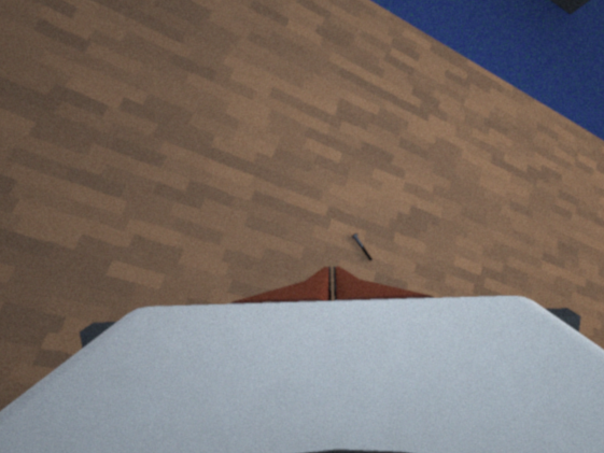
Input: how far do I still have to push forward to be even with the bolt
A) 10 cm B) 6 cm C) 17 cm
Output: A
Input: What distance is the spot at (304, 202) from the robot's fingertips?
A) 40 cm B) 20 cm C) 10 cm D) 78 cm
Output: C
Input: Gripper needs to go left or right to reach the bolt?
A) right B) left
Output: A
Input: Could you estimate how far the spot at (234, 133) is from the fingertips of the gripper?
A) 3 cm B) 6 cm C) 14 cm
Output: C
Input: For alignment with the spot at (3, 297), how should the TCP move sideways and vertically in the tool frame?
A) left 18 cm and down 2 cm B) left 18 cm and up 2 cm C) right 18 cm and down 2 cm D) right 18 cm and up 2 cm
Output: A
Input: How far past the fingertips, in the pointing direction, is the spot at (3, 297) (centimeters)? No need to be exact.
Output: 3 cm.
